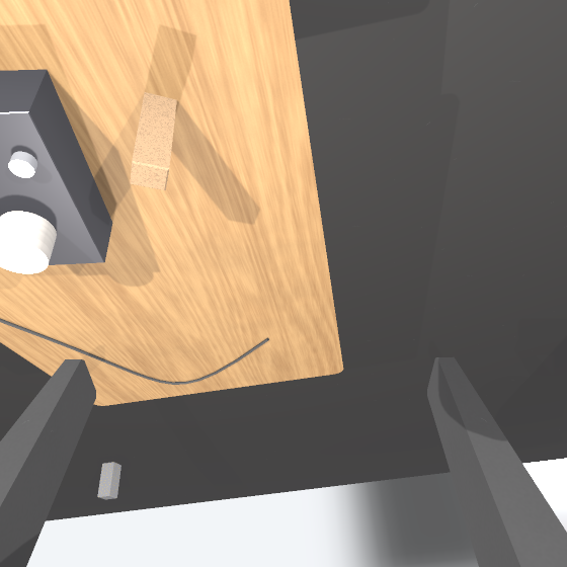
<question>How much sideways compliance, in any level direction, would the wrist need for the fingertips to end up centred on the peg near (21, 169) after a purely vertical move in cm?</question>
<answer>12</answer>
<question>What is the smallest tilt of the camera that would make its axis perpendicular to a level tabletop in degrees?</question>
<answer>55</answer>
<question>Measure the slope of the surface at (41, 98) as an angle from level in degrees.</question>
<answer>90</answer>
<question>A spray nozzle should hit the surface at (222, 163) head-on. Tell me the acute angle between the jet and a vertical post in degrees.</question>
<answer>0</answer>
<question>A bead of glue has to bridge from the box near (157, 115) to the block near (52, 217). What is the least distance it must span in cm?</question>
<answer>4</answer>
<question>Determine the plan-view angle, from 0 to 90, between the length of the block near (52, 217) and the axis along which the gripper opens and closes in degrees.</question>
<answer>88</answer>
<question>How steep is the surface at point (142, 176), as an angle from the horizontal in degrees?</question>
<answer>0</answer>
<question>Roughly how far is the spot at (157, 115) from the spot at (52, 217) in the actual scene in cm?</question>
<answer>9</answer>
